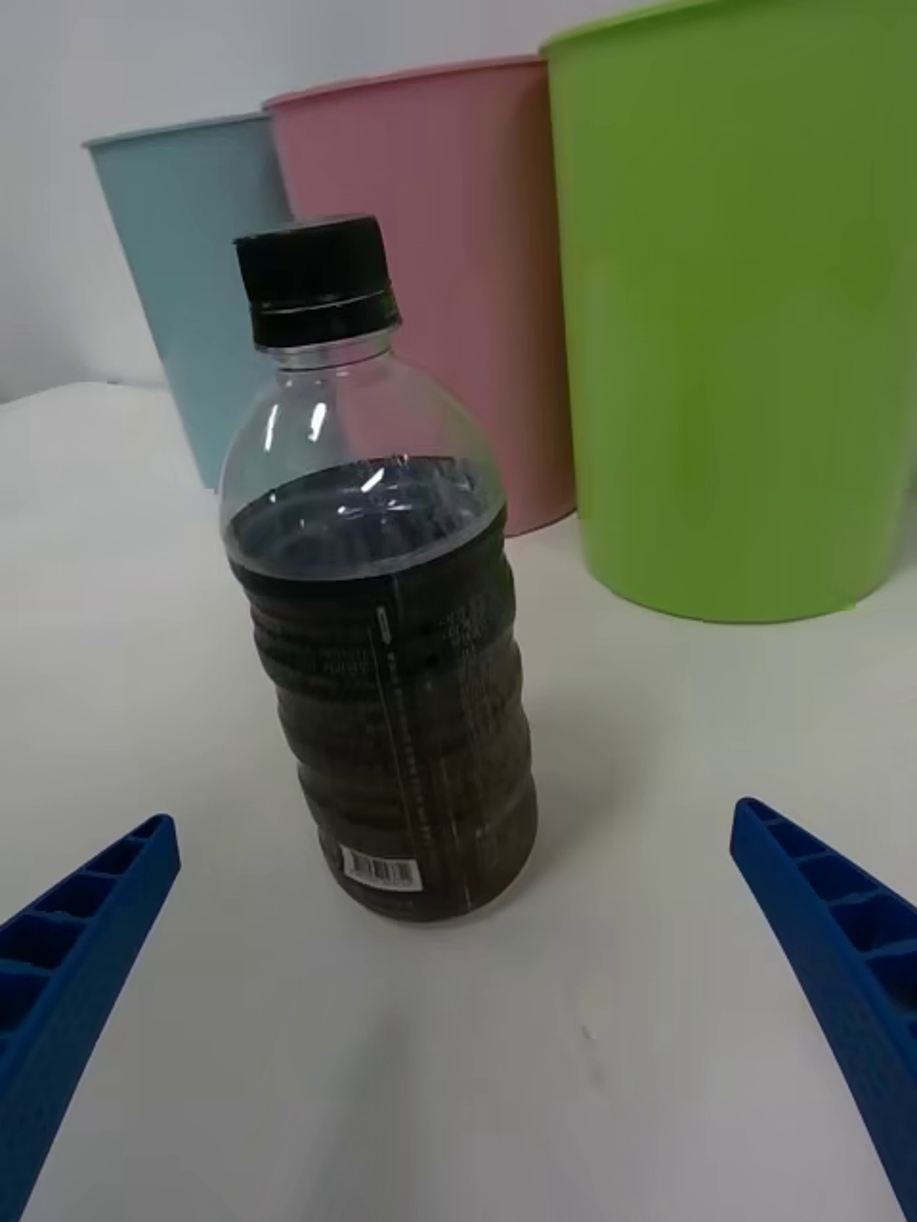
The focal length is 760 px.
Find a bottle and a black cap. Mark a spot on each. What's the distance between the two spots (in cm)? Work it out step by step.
Bottle: at (363, 531), depth ≈ 15.7 cm
Black cap: at (323, 277), depth ≈ 14.5 cm
Offset across the image ≈ 4.8 cm
Depth offset = 15.7 - 14.5 = 1.2 cm
Total distance = √(offset across the image² + depth offset²) = √(4.8² + 1.2²) = 4.9 cm
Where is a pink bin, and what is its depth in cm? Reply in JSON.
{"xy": [459, 184], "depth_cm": 32.7}
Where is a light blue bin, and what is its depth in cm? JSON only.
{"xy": [176, 214], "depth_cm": 42.9}
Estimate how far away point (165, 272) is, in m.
0.451
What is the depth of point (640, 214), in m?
0.260
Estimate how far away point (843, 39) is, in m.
0.213
